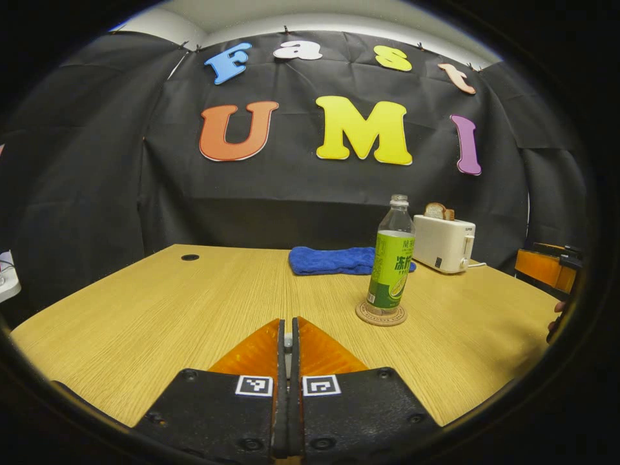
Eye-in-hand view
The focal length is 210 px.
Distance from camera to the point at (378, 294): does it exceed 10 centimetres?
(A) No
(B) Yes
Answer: B
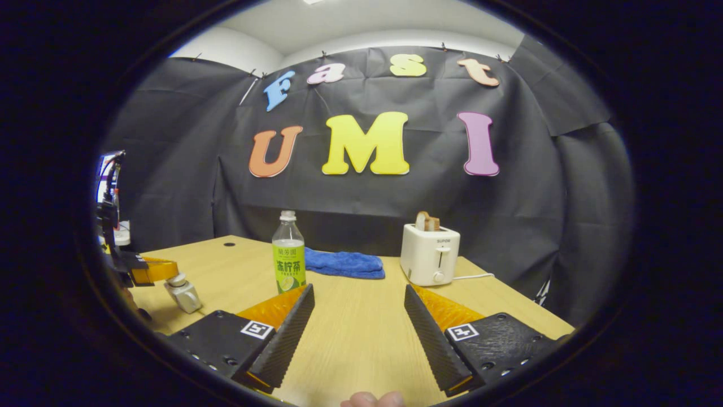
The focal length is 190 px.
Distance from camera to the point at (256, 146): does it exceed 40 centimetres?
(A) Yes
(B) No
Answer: A
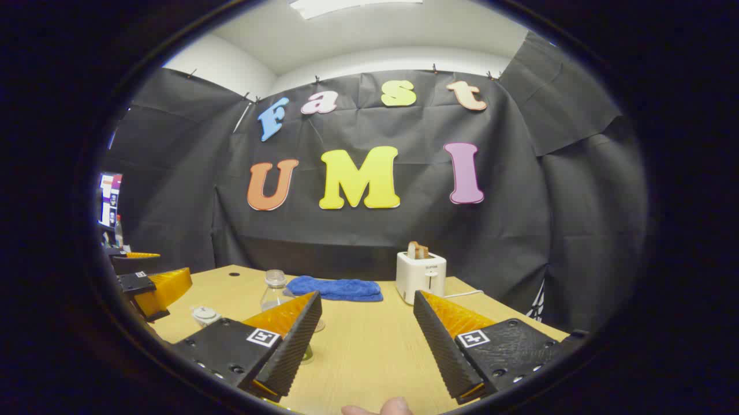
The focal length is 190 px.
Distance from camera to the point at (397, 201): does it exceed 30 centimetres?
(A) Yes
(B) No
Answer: A
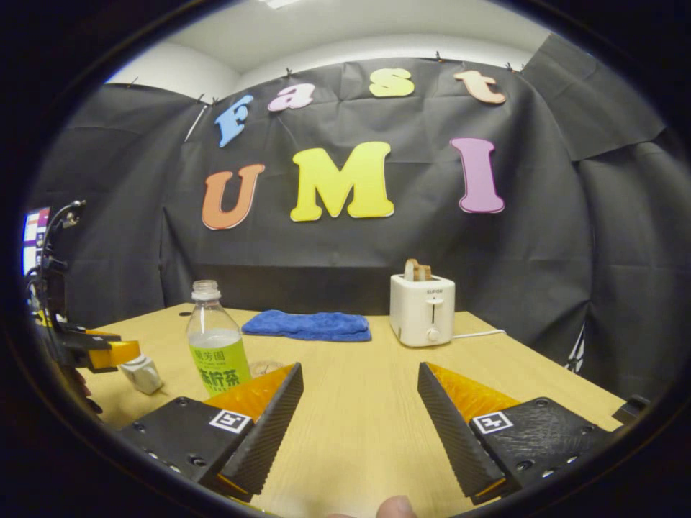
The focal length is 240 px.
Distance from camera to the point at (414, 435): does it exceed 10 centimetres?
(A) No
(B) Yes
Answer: B
